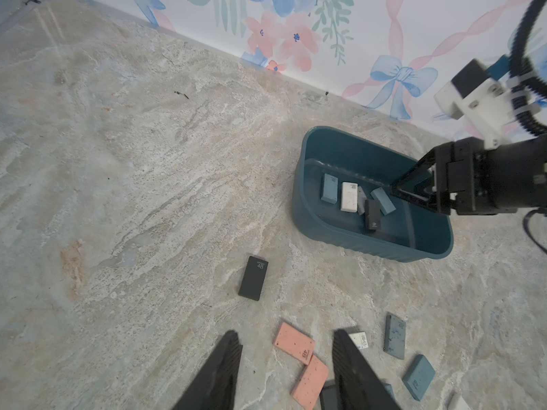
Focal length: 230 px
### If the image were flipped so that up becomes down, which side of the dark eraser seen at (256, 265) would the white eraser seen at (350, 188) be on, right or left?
right

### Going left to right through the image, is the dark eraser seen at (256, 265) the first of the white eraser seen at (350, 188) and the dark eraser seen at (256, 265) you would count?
yes

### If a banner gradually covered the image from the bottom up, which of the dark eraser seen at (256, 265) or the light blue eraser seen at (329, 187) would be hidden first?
the dark eraser

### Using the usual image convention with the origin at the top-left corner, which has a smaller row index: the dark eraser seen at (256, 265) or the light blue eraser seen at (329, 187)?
the light blue eraser

